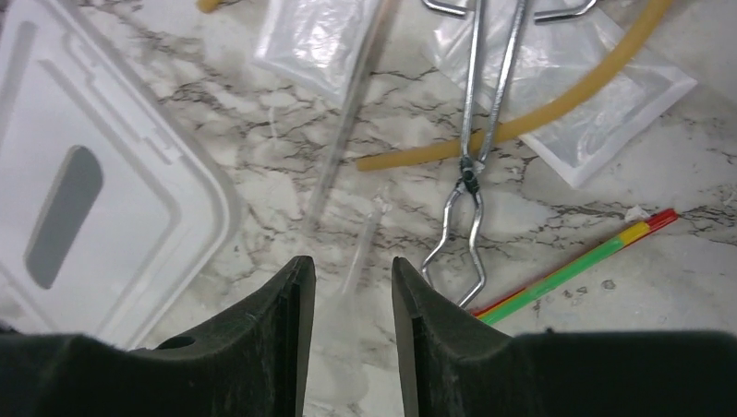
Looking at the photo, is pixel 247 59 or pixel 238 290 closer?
pixel 247 59

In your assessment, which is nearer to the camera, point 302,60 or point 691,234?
point 691,234

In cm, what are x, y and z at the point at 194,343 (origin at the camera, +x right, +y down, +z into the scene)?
(-3.1, 2.4, 7.0)

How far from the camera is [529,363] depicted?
0.107ft

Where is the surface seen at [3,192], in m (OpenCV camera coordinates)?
(-0.309, -0.014, 0.333)

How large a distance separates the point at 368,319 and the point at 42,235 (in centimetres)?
28.9

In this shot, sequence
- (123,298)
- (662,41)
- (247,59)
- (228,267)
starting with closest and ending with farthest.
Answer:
(662,41) → (247,59) → (228,267) → (123,298)

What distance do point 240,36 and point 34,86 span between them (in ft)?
0.57

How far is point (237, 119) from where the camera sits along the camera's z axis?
24.4cm

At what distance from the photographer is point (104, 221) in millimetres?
296

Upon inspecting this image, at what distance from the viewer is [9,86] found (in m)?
0.29

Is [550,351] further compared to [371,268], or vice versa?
[371,268]

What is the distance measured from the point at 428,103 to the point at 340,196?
7.3 cm

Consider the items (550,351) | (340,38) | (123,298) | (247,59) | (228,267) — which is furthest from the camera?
(123,298)

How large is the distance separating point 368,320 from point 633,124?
176 millimetres

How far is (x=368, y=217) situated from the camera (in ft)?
0.76

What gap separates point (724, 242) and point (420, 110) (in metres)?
0.15

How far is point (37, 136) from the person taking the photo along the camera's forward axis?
0.29 meters

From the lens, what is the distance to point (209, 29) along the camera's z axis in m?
0.23

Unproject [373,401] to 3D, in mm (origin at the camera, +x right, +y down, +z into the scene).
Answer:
(3, 132, 271)

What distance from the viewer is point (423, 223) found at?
0.722ft

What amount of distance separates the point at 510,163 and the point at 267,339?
0.500 feet

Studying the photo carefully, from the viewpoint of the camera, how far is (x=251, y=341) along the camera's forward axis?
0.07m
